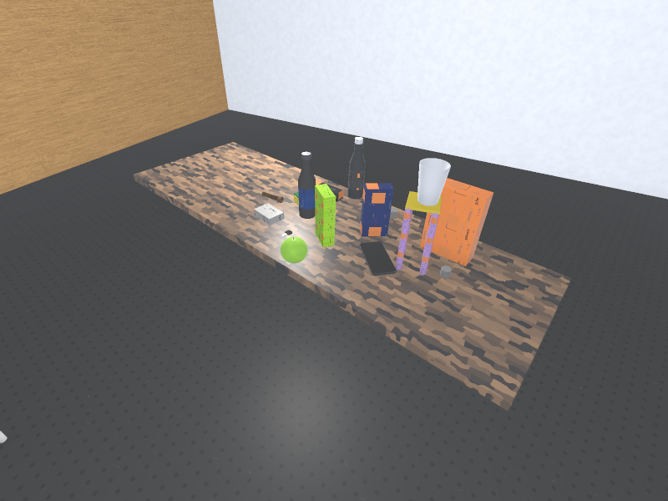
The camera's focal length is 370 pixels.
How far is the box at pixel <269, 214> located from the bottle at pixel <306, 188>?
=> 16 cm
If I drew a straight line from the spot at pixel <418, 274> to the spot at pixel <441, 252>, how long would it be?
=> 13 cm
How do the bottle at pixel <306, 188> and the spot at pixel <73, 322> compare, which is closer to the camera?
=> the bottle at pixel <306, 188>
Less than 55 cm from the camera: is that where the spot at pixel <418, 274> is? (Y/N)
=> N
